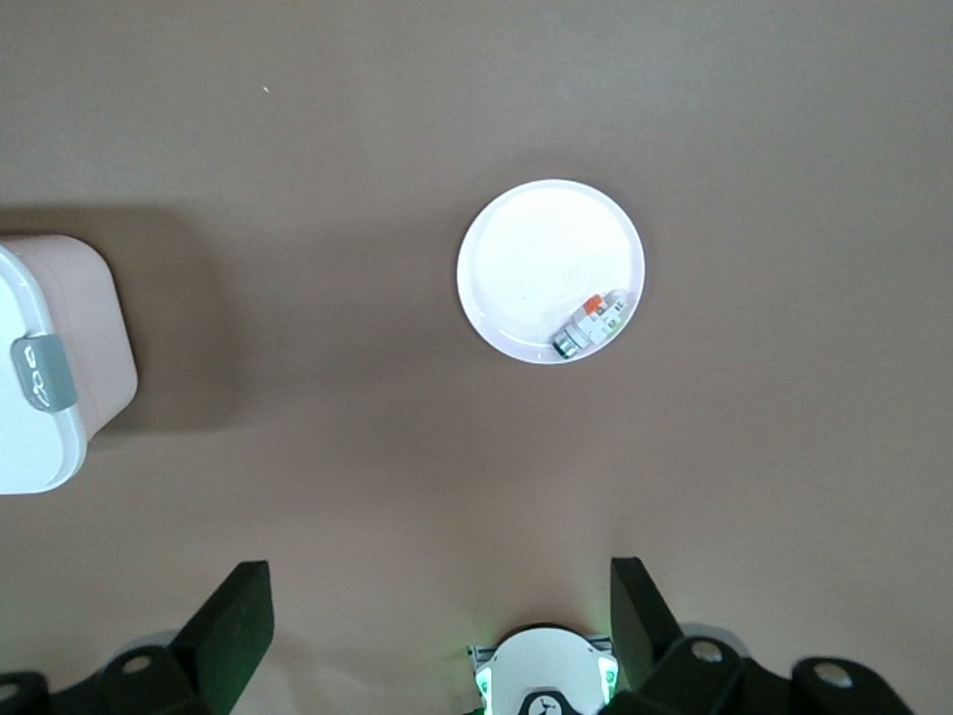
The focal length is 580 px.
Before I pick it up, is the white plate wider than 10 centimeters? (Y/N)
Y
